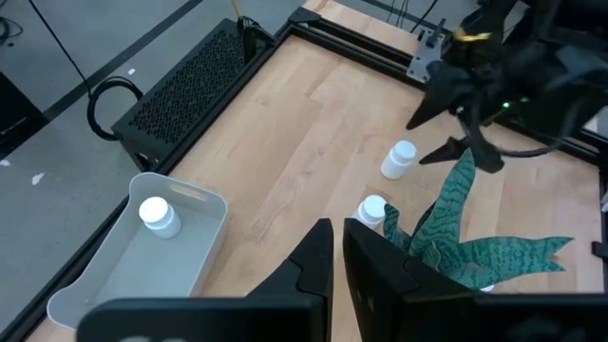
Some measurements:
Prompt: If the arm must approach the bottle @ (402, 153) from the side without crossing over the round white cap @ (155, 205) in the image, should it come from the right or left?
Options: right | left
Response: right

Prompt: One statement says the bottle @ (402, 153) is right of the image centre; another says it is left. Which should be rejected, the first or the second?
Options: the first | the second
Response: the second

Prompt: From the middle of the image, which direction, left or right, should a sideways sweep go so that it meets the round white cap @ (155, 205) on its way to the border?
Options: left | right
Response: left

